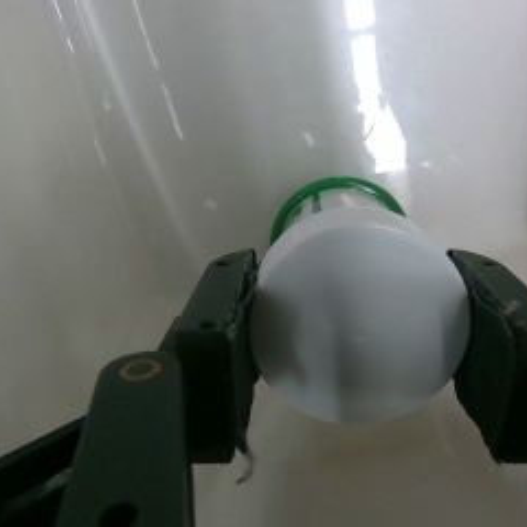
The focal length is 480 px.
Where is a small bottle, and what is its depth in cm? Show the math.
Location: (354, 319)
Edge pixels: (255, 299), (468, 299)
Span in the image = 468 - 255 = 213 px
True span ≈ 3.8 cm
Depth = focal length * true span / span in the image = 480 * 3.8 / 213 = 8.6 cm
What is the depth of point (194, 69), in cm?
13.4
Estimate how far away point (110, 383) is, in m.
0.066
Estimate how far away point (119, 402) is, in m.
0.062
